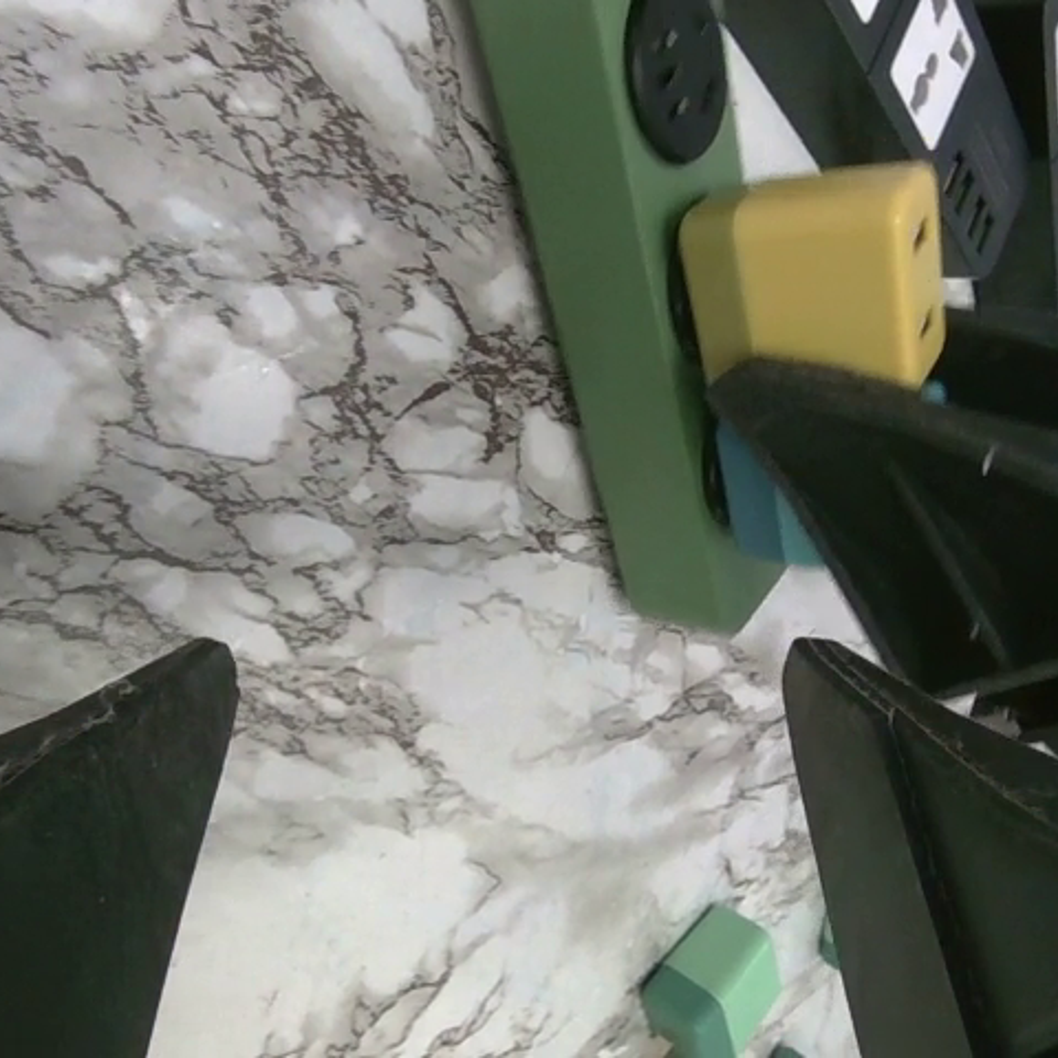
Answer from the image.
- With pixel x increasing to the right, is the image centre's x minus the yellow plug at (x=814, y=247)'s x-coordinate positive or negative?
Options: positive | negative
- negative
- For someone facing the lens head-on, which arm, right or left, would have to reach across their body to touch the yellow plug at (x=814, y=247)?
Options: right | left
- right
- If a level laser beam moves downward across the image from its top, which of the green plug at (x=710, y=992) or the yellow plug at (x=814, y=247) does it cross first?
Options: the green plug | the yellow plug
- the yellow plug
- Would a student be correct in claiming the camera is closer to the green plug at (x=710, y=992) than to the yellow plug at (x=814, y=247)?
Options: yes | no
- no
